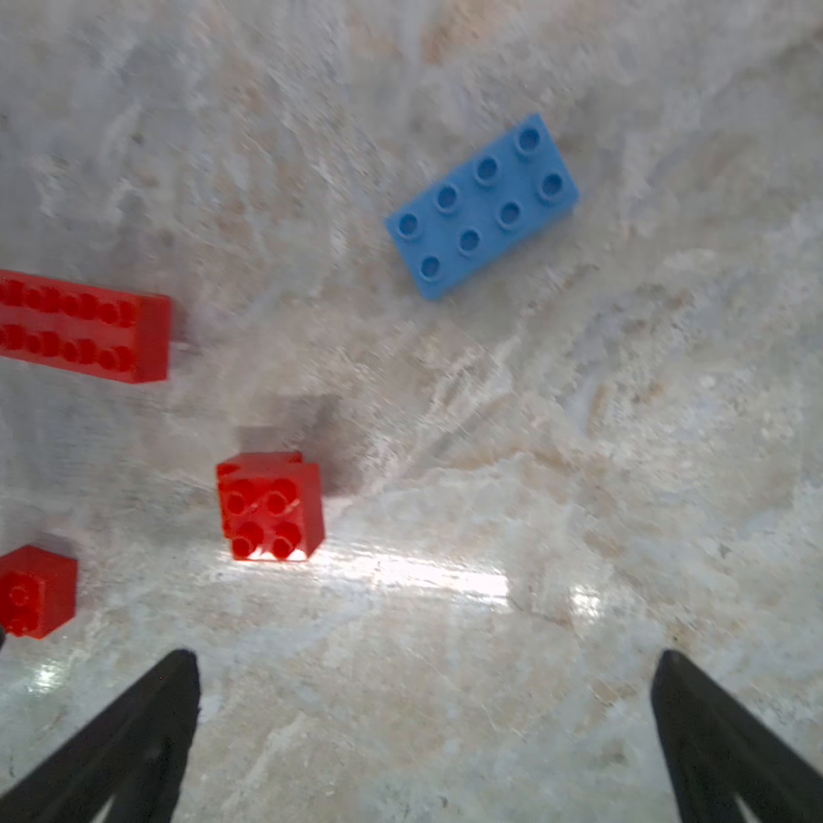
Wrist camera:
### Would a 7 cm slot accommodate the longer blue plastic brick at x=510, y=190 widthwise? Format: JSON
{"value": true}

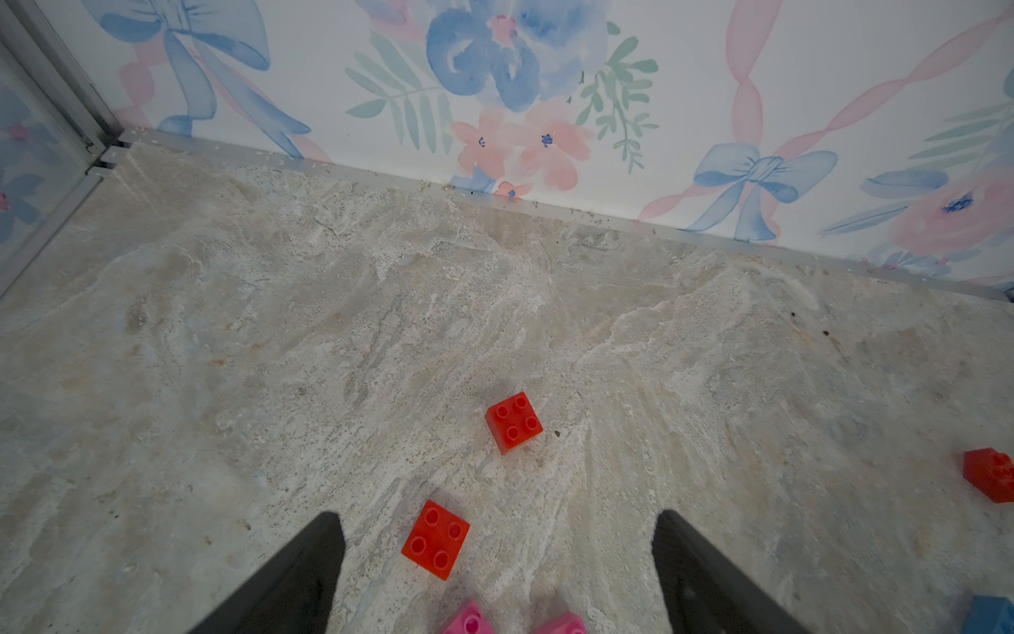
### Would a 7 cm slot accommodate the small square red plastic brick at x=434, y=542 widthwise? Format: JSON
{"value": true}

